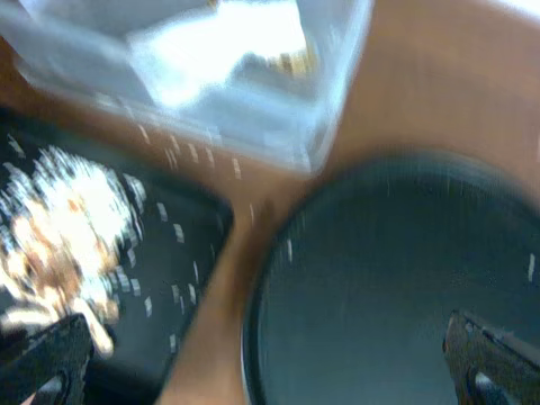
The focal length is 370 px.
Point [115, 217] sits 336 mm from the camera.
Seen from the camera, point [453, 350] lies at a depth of 92 mm.
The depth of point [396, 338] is 336 mm.
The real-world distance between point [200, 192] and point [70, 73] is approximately 186 mm.
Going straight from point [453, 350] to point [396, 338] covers 270 mm.
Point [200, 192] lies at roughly 335 mm from the camera.
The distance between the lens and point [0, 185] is 331 mm.
